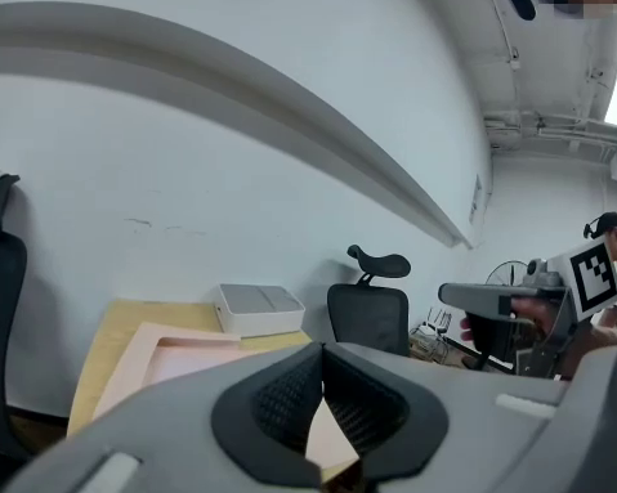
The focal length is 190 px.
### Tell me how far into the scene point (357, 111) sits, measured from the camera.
roughly 0.620 m

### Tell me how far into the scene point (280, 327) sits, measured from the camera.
roughly 0.609 m

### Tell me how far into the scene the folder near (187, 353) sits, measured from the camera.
roughly 0.402 m

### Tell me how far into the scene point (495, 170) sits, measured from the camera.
roughly 2.311 m

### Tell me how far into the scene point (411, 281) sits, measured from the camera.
roughly 1.577 m

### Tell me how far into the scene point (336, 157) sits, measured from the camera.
roughly 0.827 m

